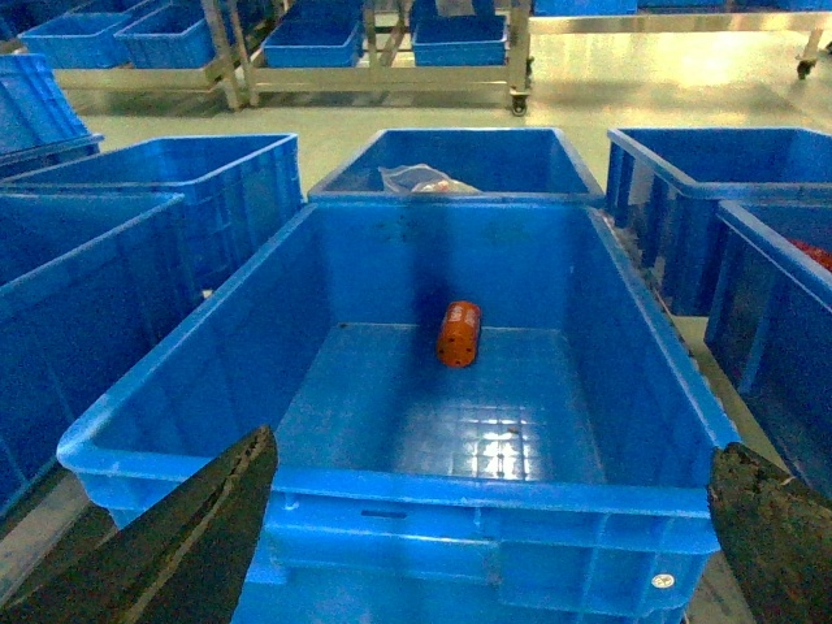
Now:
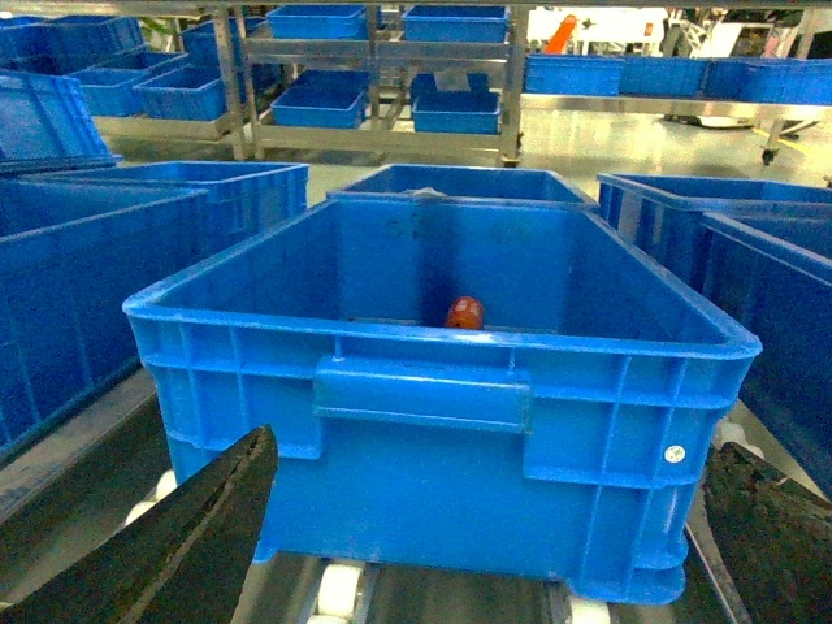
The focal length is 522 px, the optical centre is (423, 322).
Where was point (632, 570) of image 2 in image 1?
out of view
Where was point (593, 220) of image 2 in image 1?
[594, 222]
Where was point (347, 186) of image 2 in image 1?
[333, 178]
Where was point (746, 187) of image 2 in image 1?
[773, 139]
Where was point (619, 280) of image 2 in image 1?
[618, 313]
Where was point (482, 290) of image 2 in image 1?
[479, 291]
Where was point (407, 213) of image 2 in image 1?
[394, 216]
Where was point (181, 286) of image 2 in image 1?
[131, 396]
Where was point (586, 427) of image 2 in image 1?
[564, 563]
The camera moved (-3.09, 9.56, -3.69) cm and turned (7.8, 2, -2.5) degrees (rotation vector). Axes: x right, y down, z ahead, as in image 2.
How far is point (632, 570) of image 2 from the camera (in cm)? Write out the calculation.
In image 1: out of view, so can't triangulate
Depth by eye ≈ 29.6 cm
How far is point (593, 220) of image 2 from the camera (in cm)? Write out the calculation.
In image 1: (594, 222)
Lens distortion: small
Corrected for the turn = (594, 222) rotated by (-7.8, -2, 2.5) degrees = (574, 302)
Disparity in y = 302 - 220 = 82 px
Pixels from centre = 302 - 322 = -20 px
Depth = (focal length * move down - pixels from centre * move ahead) / disparity = (522 * 9.56 - (-20) * (-3.69)) / 82 = (4990.32 - 73.8) / 82 = 4916.52 / 82 = 60.0 cm
